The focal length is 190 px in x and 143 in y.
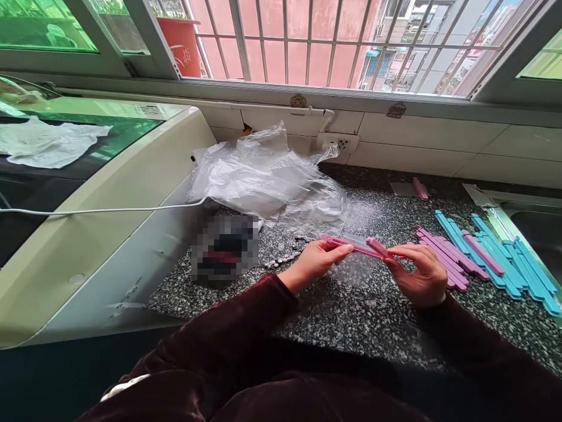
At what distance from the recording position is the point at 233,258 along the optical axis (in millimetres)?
358

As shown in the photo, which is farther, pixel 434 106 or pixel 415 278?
pixel 434 106

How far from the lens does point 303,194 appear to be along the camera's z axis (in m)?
0.454

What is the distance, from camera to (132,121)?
1.296 feet

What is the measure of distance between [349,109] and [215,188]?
41.5 cm

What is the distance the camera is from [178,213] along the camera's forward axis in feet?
1.421

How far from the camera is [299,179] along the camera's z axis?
459 mm

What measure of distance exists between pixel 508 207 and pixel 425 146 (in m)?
0.308

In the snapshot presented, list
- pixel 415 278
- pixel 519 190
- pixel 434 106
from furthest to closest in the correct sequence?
pixel 519 190, pixel 434 106, pixel 415 278

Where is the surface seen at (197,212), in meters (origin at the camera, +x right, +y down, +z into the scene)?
(-0.185, 0.003, 0.446)

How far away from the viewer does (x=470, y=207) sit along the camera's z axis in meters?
0.450

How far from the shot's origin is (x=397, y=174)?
1.852 ft

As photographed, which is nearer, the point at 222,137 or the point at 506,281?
the point at 506,281

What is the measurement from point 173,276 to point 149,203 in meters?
0.183

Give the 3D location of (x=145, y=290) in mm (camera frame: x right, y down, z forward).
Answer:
(-259, 202, 393)

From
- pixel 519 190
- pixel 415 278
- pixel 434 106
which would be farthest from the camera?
pixel 519 190

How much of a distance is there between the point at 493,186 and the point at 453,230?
0.313m

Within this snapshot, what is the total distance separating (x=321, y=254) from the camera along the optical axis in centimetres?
27.9

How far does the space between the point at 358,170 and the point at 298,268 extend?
0.473 m

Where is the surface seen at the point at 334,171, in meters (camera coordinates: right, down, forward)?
(0.170, -0.166, 0.585)

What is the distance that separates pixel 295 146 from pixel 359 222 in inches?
13.61

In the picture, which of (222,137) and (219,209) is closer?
(219,209)

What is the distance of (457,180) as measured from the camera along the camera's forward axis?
1.788 ft
